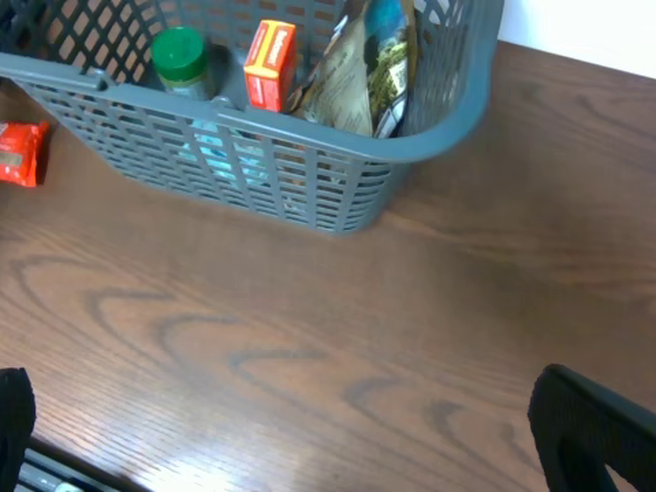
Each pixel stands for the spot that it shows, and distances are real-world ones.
dist the spot at [509, 447] to the spot at [627, 328]? A rough figure will do. Don't use digits. Twenty centimetres
Distance of the spot at [403, 379] from the lens? A rough figure will do. Don't use digits. Fifty-one centimetres
For this image, is the spot at [470, 267] less than 40 centimetres away from the camera? No
